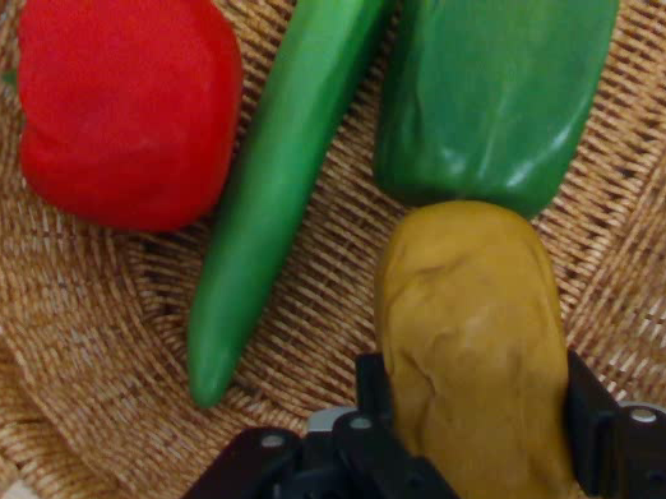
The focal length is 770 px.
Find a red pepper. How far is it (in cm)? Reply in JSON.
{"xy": [128, 109], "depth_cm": 21.7}
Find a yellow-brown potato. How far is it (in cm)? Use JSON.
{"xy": [476, 359], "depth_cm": 17.4}
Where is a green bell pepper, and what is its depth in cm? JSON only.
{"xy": [490, 91], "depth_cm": 23.4}
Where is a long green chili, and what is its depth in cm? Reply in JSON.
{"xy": [269, 193], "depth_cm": 25.9}
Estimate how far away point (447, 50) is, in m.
0.234
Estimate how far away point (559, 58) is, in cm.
23.2
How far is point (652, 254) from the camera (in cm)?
28.8
